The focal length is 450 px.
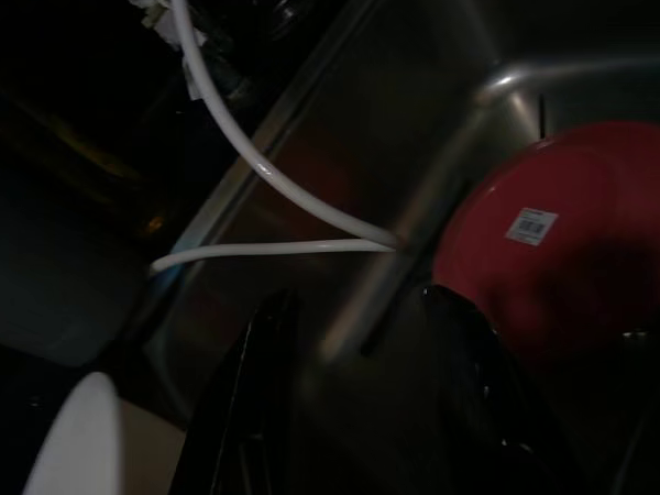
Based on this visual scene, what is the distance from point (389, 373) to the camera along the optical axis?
41.5cm

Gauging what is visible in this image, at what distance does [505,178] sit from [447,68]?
0.195 metres

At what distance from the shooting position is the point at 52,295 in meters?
0.319

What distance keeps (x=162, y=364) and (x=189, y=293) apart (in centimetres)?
6.5

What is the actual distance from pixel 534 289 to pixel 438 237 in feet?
0.507

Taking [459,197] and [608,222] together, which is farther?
[459,197]

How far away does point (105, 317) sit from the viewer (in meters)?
0.349

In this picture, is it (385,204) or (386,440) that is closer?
(386,440)

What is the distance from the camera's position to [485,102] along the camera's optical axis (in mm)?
487

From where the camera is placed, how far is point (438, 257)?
393mm

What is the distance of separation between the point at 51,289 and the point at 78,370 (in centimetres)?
6.8

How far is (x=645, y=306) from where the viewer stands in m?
0.277

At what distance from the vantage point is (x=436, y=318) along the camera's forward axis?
9.7 centimetres

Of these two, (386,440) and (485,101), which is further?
(485,101)

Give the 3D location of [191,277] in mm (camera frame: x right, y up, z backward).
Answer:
(-119, -26, -390)

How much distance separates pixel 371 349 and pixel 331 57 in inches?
11.36

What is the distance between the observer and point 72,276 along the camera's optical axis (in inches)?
13.18

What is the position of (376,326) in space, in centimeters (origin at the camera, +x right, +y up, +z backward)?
(4.7, -7.9, -45.3)

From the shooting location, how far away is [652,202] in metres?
0.279

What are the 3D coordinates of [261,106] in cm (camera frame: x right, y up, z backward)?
(-6.5, 13.5, -42.9)

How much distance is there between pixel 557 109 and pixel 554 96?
0.017m
